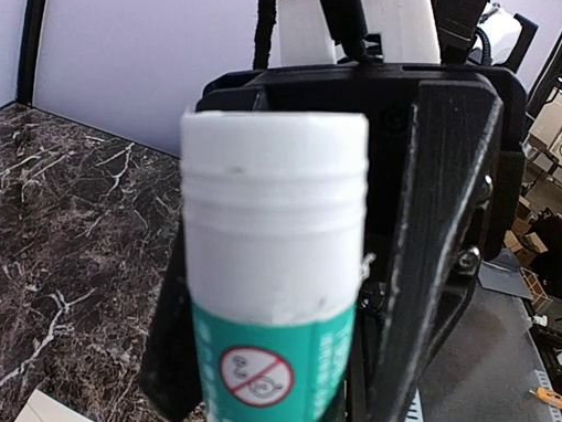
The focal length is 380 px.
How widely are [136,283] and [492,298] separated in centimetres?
72.0

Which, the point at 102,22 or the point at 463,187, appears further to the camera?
the point at 102,22

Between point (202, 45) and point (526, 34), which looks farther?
point (202, 45)

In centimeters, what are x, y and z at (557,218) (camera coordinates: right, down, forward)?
(266.4, 4.3, 299.5)

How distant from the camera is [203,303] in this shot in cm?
4.7

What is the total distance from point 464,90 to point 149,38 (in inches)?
27.74

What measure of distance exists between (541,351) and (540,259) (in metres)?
2.944

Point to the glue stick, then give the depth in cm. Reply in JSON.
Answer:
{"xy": [272, 323], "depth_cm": 4.4}

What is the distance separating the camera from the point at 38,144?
0.564 meters

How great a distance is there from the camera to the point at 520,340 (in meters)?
0.646

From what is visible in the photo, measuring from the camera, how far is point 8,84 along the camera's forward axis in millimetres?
632

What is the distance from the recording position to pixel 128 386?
1.066 ft

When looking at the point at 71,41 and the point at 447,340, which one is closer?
the point at 447,340

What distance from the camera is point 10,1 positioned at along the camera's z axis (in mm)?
522

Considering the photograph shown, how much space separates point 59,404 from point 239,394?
1.100 feet

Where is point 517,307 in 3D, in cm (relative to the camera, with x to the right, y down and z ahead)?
(55.4, 21.8, 74.8)

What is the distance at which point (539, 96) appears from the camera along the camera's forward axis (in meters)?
0.622

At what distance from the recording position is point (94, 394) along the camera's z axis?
0.300m
